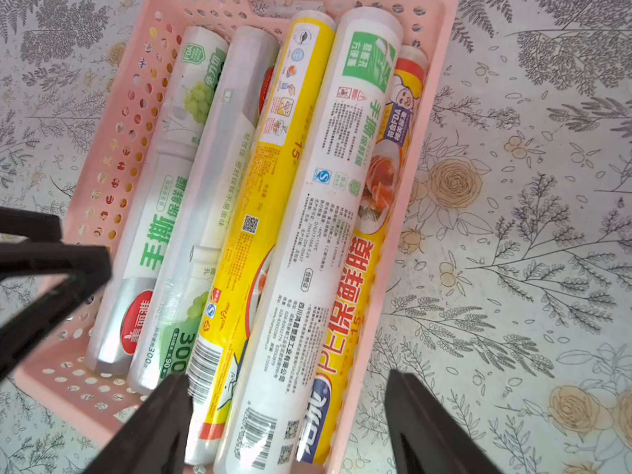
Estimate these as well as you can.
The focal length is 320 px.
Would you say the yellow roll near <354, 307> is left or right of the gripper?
right
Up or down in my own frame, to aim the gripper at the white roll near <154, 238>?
down
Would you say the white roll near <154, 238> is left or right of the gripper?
left
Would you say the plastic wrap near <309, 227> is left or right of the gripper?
right
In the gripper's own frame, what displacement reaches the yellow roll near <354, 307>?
4.9 cm to the right; 7.4 cm down; 11.8 cm forward
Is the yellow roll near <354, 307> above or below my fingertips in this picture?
above
